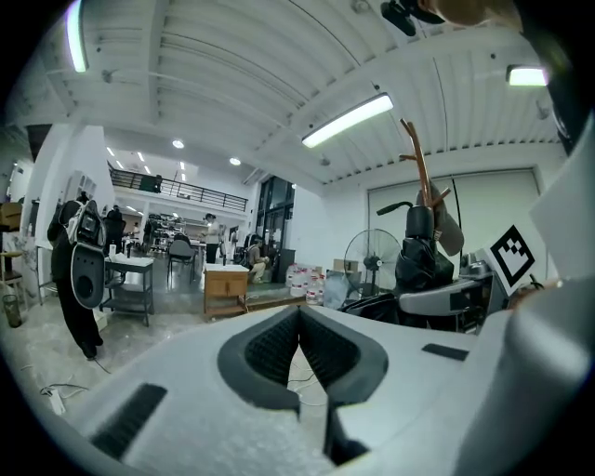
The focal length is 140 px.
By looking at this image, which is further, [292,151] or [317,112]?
[292,151]

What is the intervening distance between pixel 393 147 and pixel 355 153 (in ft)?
2.266

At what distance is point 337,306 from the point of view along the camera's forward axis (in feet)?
7.615

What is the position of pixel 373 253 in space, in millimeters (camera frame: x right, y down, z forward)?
(885, 181, 1520)

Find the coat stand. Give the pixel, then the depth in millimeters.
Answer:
(421,167), 408 millimeters

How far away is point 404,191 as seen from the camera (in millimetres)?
2344

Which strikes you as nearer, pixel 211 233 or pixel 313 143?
pixel 313 143

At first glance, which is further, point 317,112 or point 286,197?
point 286,197

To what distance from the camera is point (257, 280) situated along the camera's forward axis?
3.015 m

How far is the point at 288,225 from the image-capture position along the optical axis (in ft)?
17.218

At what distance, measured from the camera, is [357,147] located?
2076 millimetres

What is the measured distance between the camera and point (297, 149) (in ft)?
7.586

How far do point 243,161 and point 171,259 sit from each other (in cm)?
229.5

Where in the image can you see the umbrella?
(421, 253)

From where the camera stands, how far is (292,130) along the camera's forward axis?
5.782 feet

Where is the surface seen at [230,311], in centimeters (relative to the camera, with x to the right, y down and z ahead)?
(-100.6, 110.7, 183.5)

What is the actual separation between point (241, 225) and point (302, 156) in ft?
19.340

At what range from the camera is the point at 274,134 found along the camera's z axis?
1901 mm

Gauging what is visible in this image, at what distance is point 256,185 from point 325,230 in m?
5.159
